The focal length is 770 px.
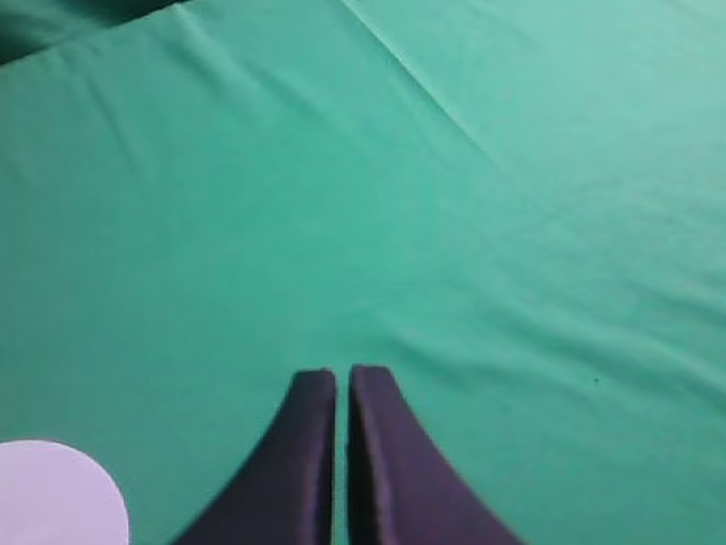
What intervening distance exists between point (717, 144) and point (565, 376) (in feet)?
0.717

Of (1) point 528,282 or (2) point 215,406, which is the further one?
(1) point 528,282

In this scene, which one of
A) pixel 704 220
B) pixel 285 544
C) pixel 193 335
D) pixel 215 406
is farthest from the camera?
pixel 704 220

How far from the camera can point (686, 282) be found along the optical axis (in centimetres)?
46.8

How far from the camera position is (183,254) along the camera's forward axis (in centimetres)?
50.2

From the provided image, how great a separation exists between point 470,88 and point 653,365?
0.255m

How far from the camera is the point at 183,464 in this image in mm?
415

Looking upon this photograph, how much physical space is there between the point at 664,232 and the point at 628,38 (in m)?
0.201

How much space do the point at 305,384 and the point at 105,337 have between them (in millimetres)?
385

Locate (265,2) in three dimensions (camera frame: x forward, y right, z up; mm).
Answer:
(670, -87, 240)

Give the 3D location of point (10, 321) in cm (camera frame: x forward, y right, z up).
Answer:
(47.6, -21.9, -3.1)

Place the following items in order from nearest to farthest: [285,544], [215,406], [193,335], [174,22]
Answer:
1. [285,544]
2. [215,406]
3. [193,335]
4. [174,22]

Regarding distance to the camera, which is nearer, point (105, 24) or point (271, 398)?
point (271, 398)

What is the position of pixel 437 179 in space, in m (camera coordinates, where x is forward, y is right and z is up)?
(0.529, 0.051, 0.064)

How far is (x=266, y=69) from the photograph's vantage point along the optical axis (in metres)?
0.612

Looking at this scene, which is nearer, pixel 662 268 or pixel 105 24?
pixel 662 268

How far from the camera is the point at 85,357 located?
458mm

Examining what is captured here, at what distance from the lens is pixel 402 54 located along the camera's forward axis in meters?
0.615

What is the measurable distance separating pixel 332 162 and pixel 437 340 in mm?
164

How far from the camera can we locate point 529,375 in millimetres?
436

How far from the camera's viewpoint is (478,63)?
60.3 cm

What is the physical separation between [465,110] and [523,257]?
0.465 ft

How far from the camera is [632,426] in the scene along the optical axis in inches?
16.34
